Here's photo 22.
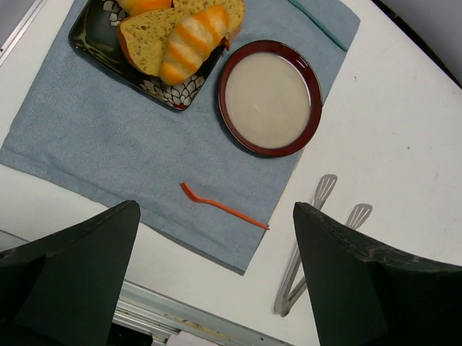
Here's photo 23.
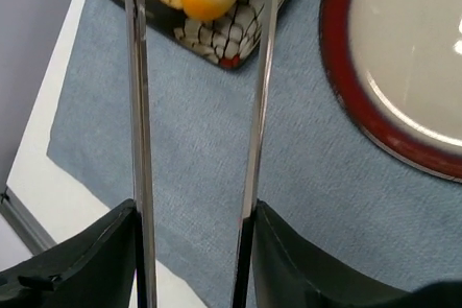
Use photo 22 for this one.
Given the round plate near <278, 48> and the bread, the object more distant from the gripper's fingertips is the round plate.
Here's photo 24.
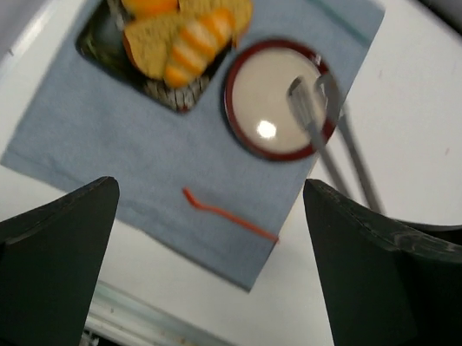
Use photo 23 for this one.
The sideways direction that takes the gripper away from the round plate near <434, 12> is left.
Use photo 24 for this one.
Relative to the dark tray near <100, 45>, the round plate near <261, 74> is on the right in the image.
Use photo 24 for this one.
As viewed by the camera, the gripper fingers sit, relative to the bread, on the right.
